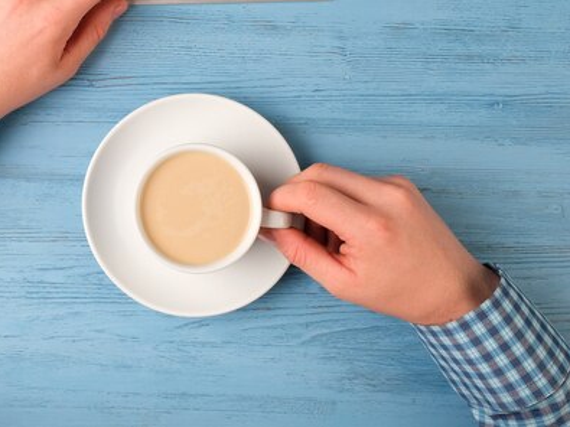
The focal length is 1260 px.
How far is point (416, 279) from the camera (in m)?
0.866
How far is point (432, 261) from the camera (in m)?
0.867
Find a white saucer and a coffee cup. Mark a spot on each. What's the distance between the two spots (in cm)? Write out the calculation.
White saucer: pixel (134, 163), depth ≈ 93.7 cm
Coffee cup: pixel (202, 208), depth ≈ 90.9 cm
Gap across the image ≈ 5.8 cm
Depth gap = 93.7 − 90.9 = 2.8 cm
Straight-line distance = √(gap across the image² + depth gap²) = √(5.8² + 2.8²) = 6.4 cm
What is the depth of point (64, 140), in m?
0.968
